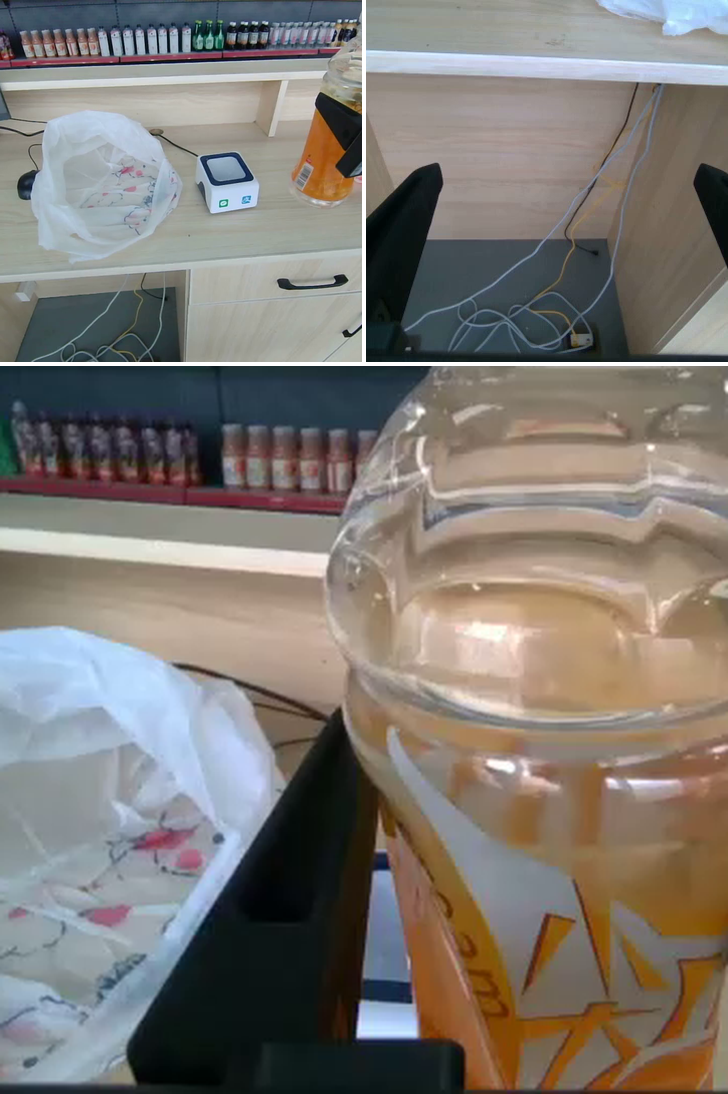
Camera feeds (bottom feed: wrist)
which farther the spot at pixel <263, 657> or the spot at pixel <194, 427>: spot at pixel <194, 427>
the spot at pixel <243, 438> camera distance (cm): 187.2
camera range to the spot at pixel <201, 730> (cm): 48.0
the spot at pixel <17, 724> depth (from camera) (cm): 54.6
